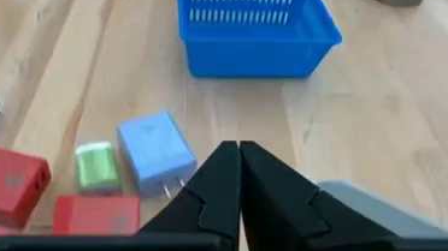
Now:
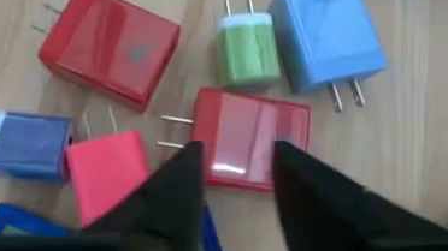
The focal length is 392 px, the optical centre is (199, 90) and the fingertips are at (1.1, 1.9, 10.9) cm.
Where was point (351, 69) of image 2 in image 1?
[168, 165]
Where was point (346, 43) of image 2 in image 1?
[162, 150]
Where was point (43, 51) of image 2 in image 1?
out of view
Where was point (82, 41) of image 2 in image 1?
out of view
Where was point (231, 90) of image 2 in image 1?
[82, 194]
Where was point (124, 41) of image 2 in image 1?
[2, 174]
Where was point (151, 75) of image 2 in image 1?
[22, 194]
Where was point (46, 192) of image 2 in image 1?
out of view
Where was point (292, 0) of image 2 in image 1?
[124, 131]
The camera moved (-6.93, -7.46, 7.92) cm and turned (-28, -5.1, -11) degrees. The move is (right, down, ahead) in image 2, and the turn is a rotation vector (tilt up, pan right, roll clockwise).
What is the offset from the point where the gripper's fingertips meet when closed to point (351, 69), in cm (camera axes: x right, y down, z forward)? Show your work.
In image 1: (168, 165)
Lens distortion: small
Without the rotation = (168, 165) rotated by (28, 5.1, 11) degrees = (208, -34)
Parallax in x = 208 - 351 = -143 px
Pixels from centre = 208 - 199 = 9 px
Depth = (focal length * move right - pixels from centre * move ahead) / parallax = (392 * (-6.93) - 9 * 7.92) / (-143) = (-2716.56 - 71.28) / (-143) = -2787.84 / (-143) = 19.5 cm
Right of the camera = (x - centre x) * depth / focal length = (351 - 199) * 19.5 / 392 = 7.6 cm
Down from the camera = (y - centre y) * depth / focal length = (69 - 90) * 19.5 / 392 = -1.0 cm
From the fingertips = (right, down, depth) - fingertips = (7.6, -1.0, 19.5) - (1.1, 1.9, 10.9) = (6.5, -2.9, 8.6) cm
Would closing now pinch that exact spot? no
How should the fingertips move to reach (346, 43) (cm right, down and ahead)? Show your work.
In image 1: (162, 150)
Lens distortion: small
Without the rotation = (162, 150) rotated by (28, 5.1, 11) degrees = (205, -51)
Parallax in x = 205 - 346 = -141 px
Pixels from centre = 205 - 199 = 6 px
Depth = (focal length * move right - pixels from centre * move ahead) / parallax = (392 * (-6.93) - 6 * 7.92) / (-141) = (-2716.56 - 47.52) / (-141) = -2764.08 / (-141) = 19.6 cm
Right of the camera = (x - centre x) * depth / focal length = (346 - 199) * 19.6 / 392 = 7.4 cm
Down from the camera = (y - centre y) * depth / focal length = (43 - 90) * 19.6 / 392 = -2.4 cm
From the fingertips = (right, down, depth) - fingertips = (7.4, -2.4, 19.6) - (1.1, 1.9, 10.9) = (6.3, -4.3, 8.7) cm
Would closing now pinch that exact spot? no
